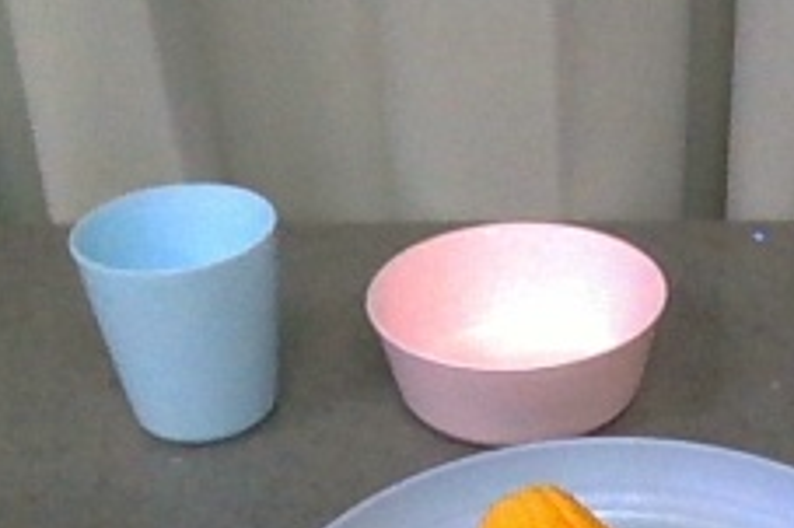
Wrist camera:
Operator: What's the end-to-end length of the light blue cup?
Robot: Roughly 0.105 metres.
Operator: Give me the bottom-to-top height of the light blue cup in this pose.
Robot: It stands 0.083 metres high.
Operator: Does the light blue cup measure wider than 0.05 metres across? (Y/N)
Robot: Y
